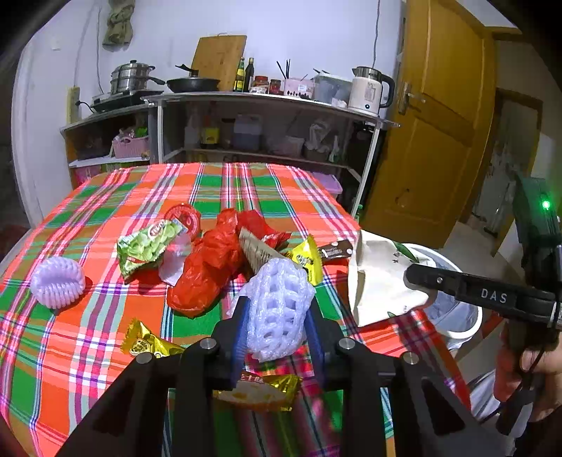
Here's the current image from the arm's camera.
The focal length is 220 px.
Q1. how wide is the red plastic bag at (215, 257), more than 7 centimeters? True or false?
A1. False

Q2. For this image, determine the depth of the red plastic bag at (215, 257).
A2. The camera is 15.5 centimeters from the red plastic bag at (215, 257).

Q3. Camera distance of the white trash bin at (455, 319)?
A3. 31.6 centimeters or so.

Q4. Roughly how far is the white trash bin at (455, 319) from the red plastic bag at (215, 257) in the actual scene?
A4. The distance is about 46.9 centimeters.

